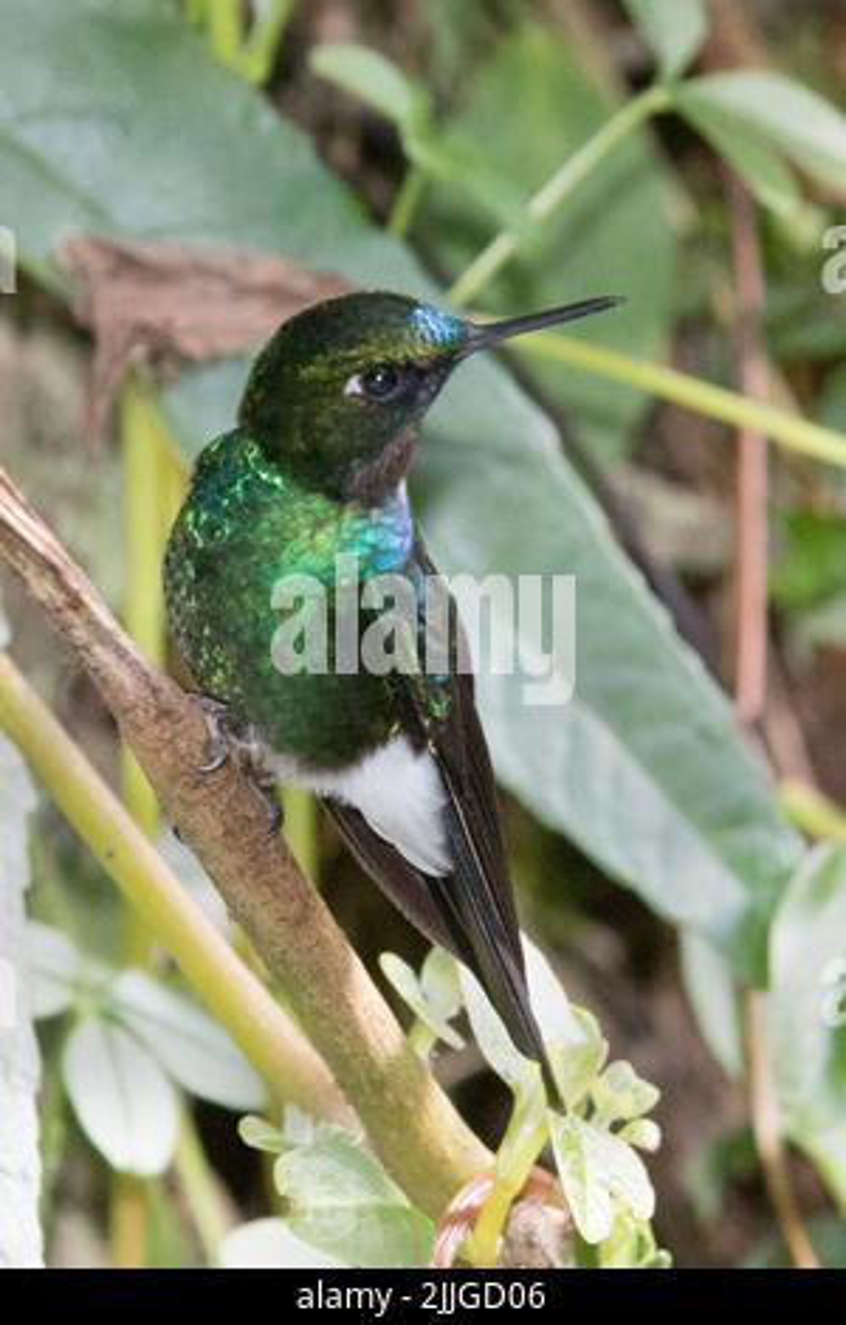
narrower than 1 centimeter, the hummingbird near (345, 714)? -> No
